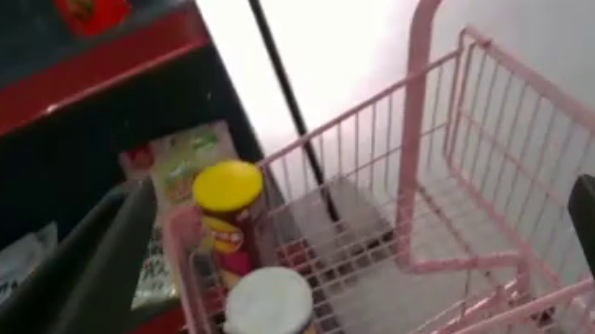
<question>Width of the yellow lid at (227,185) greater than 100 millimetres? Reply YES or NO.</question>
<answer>NO</answer>
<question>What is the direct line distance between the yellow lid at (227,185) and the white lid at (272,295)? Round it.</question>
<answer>The distance is about 15 centimetres.</answer>
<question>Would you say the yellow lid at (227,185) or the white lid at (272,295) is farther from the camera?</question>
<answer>I think the yellow lid.</answer>
